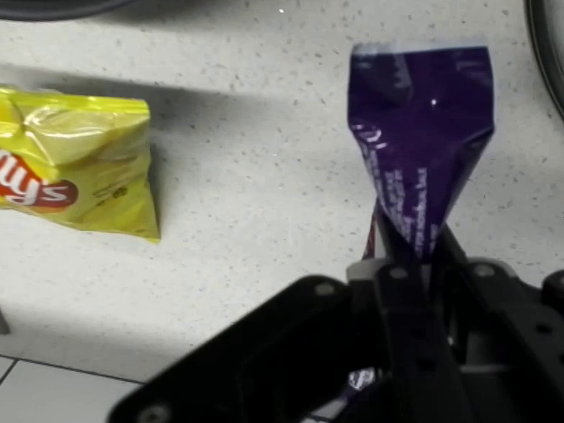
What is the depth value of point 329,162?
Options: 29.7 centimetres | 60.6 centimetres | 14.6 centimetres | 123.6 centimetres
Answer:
29.7 centimetres
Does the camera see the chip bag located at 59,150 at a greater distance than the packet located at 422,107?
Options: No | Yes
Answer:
Yes
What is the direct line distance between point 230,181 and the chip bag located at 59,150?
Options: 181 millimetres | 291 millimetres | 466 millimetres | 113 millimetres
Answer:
113 millimetres
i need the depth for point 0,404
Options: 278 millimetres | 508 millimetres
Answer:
508 millimetres
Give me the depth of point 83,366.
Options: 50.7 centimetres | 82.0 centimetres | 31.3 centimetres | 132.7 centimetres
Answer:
50.7 centimetres
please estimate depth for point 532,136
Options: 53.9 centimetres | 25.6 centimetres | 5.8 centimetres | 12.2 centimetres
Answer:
25.6 centimetres
